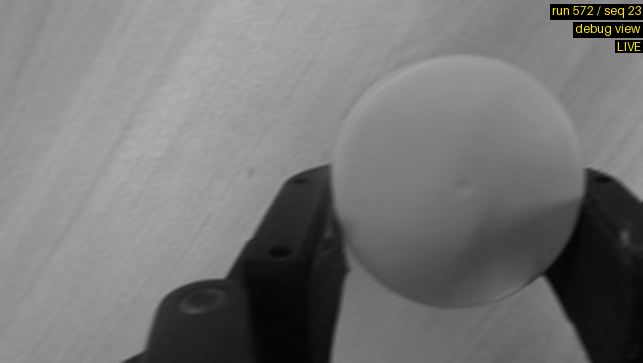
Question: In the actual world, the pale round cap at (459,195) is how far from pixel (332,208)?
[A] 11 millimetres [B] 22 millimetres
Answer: [B] 22 millimetres

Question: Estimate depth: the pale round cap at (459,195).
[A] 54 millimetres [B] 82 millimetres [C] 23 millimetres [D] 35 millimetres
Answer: [B] 82 millimetres

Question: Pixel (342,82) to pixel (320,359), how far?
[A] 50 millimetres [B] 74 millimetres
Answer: [B] 74 millimetres

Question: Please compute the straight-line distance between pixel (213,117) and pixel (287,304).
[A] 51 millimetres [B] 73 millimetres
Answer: [B] 73 millimetres

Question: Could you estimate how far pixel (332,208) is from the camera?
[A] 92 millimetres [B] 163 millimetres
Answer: [A] 92 millimetres

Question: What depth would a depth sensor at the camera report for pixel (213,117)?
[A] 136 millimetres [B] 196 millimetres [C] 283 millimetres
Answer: [A] 136 millimetres

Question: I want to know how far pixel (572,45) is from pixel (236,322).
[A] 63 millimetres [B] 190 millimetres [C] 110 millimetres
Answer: [C] 110 millimetres

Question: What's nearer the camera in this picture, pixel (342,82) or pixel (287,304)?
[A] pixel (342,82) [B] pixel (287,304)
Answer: [B] pixel (287,304)

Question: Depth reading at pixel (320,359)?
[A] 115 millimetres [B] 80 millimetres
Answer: [B] 80 millimetres

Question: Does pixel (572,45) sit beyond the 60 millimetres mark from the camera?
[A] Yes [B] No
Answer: [A] Yes

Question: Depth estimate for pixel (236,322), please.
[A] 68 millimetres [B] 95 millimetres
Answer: [A] 68 millimetres

